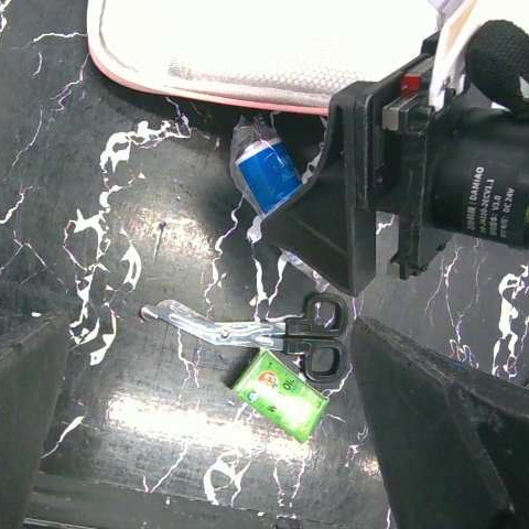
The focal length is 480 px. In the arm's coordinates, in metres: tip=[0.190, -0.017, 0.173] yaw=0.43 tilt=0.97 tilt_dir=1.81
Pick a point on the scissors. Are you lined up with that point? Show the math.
Scissors: at (300, 336)
Going straight down, the gripper lands at: (145, 312)
Gap right in the image ≈ 0.107 m
Gap up in the image ≈ -0.017 m
Image right, in the arm's axes = (cos(yaw), sin(yaw)) = (cos(0.43), sin(0.43)) = (0.909, 0.417)
Image up, in the arm's axes = (-sin(yaw), cos(yaw)) = (-0.417, 0.909)
Move = gap right × image right + gap up × image up = 0.107 × (0.909, 0.417) + (-0.017) × (-0.417, 0.909) = (0.104, 0.029) m
Goal = tip + move = (0.190, -0.017) + (0.104, 0.029) = (0.294, 0.012) m
Length of the move = √(0.104² + 0.029²) = 0.108 m
Lined up (within 0.02 m)? 0.108 ≥ 0.02, so no
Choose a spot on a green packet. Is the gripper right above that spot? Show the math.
Green packet: at (270, 388)
Going straight down, the gripper lands at: (145, 312)
Gap right in the image ≈ 0.078 m
Gap up in the image ≈ -0.048 m
Image right, in the arm's axes = (cos(yaw), sin(yaw)) = (cos(0.43), sin(0.43)) = (0.909, 0.417)
Image up, in the arm's axes = (-sin(yaw), cos(yaw)) = (-0.417, 0.909)
Move = gap right × image right + gap up × image up = 0.078 × (0.909, 0.417) + (-0.048) × (-0.417, 0.909) = (0.091, -0.011) m
Goal = tip + move = (0.190, -0.017) + (0.091, -0.011) = (0.281, -0.028) m
Length of the move = √(0.091² + (-0.011)²) = 0.092 m
Lined up (within 0.02 m)? 0.092 ≥ 0.02, so no
